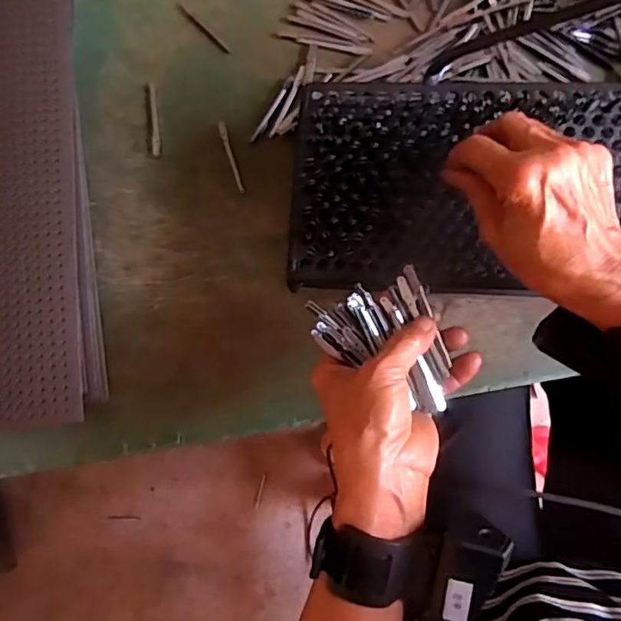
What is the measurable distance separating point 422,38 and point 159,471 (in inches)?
33.73

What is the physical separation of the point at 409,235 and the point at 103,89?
31.3 cm

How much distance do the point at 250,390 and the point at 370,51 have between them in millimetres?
301

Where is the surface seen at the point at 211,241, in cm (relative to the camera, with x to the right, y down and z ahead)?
(-8.3, -5.8, 46.2)

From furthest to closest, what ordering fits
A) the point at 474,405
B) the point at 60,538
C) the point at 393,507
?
1. the point at 60,538
2. the point at 474,405
3. the point at 393,507

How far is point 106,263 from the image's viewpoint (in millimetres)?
470

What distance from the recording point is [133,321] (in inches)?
18.06

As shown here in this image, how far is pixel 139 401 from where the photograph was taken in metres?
0.448

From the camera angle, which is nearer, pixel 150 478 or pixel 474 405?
pixel 474 405

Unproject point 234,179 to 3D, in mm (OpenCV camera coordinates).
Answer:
(-64, -110, 465)

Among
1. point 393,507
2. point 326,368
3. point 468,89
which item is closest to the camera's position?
point 393,507

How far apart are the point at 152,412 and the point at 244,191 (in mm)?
196

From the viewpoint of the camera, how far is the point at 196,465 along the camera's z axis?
101.4 cm

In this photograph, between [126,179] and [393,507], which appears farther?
[126,179]

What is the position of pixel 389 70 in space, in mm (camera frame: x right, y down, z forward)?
(65, -199, 455)

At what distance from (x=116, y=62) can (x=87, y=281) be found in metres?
0.202

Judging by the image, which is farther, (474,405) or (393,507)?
(474,405)

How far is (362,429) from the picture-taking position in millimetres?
291

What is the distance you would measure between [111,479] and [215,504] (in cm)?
19.8

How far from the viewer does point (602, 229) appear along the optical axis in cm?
29.2

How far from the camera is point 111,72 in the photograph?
490mm

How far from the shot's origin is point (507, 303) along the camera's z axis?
0.425m

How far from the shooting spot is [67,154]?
0.451m
